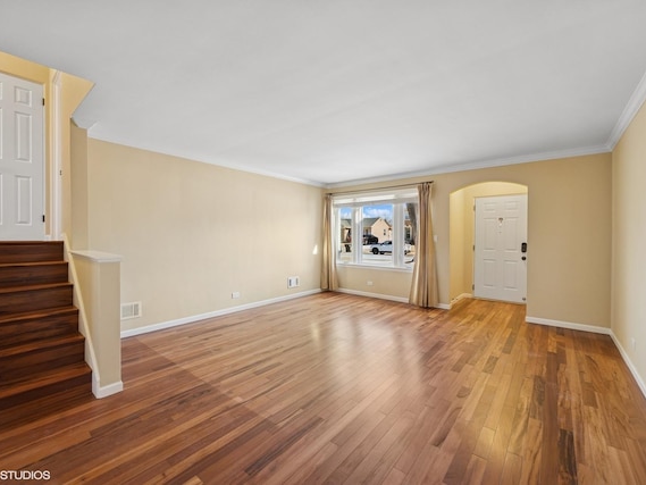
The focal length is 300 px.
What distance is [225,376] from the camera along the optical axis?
2.74 m

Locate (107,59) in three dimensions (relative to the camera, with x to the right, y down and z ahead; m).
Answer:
(-1.56, -1.32, 2.13)

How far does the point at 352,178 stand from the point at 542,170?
3210 mm

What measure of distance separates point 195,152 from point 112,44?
2476 mm

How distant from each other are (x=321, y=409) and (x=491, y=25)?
2.77m

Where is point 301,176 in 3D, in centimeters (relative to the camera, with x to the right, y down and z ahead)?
(-44, -135, 604)

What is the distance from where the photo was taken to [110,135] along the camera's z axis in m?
3.60

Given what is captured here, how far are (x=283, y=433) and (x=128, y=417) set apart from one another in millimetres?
1141

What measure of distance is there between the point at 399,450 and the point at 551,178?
14.5 feet

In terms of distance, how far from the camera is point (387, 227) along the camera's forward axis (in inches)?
249

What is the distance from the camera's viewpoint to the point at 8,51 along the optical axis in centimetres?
205

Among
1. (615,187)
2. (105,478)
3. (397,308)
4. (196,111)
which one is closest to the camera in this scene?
(105,478)

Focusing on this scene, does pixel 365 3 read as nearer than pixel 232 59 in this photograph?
Yes

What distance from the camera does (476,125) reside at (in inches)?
129

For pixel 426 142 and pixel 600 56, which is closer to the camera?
pixel 600 56

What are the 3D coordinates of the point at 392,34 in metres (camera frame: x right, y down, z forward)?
(0.43, -1.28, 1.82)

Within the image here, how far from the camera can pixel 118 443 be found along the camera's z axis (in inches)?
72.3

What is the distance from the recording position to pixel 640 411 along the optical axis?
2.24 metres

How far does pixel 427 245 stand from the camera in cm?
546

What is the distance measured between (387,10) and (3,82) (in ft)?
15.0

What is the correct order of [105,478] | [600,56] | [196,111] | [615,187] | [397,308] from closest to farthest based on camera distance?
1. [105,478]
2. [600,56]
3. [196,111]
4. [615,187]
5. [397,308]

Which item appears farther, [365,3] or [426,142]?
[426,142]

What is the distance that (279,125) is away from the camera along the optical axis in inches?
131
